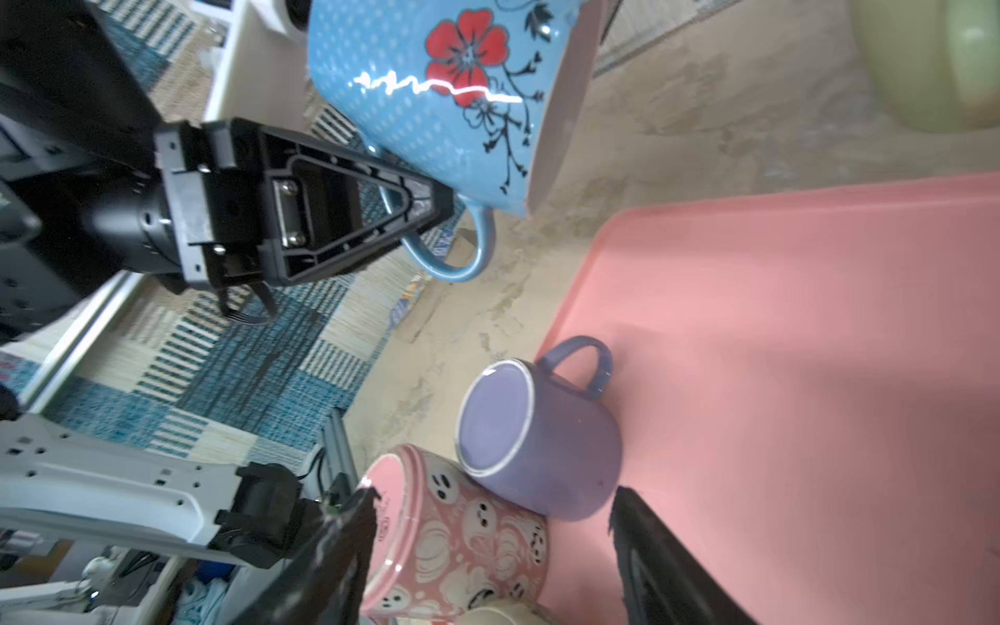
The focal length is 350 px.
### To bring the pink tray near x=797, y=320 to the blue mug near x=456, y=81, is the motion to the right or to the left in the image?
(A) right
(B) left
(B) left

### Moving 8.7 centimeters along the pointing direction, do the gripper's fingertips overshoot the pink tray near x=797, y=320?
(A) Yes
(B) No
(B) No

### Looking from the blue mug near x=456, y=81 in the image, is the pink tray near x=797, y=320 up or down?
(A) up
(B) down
(B) down

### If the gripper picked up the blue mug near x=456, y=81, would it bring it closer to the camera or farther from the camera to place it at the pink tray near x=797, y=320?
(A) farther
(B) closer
(A) farther

